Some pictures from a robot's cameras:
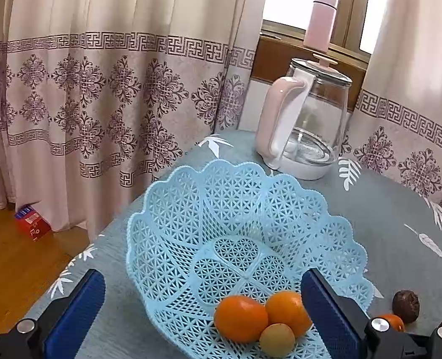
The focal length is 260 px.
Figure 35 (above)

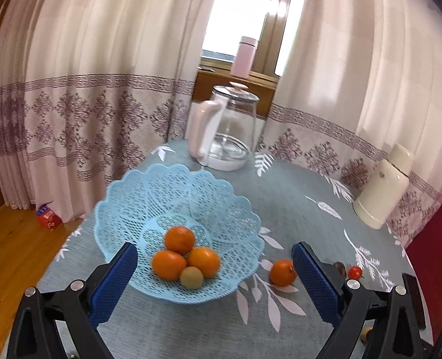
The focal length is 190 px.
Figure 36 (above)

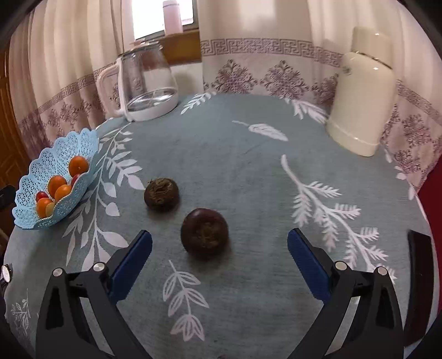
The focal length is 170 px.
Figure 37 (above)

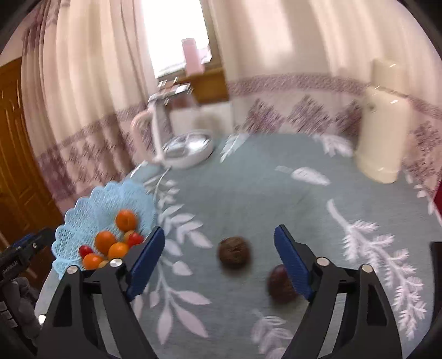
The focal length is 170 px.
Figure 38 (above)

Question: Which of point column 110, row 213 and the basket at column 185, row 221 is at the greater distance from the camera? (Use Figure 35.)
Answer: The more distant is point column 110, row 213.

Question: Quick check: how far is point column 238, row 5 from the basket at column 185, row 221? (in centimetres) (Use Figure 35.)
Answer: Estimated: 53.3 cm.

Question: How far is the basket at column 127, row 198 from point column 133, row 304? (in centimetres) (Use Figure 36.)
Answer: My estimate is 15.0 cm.

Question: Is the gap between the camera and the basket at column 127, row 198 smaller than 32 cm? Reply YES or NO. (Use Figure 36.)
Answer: YES

